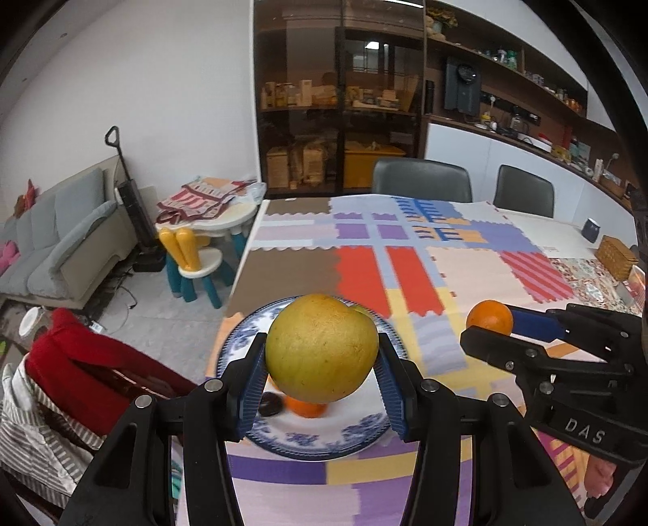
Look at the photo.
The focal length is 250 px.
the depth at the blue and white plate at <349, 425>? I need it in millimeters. 210 millimetres
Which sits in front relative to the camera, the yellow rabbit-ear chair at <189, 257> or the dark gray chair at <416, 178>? The dark gray chair
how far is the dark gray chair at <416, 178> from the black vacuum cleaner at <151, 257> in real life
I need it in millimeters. 1795 millimetres
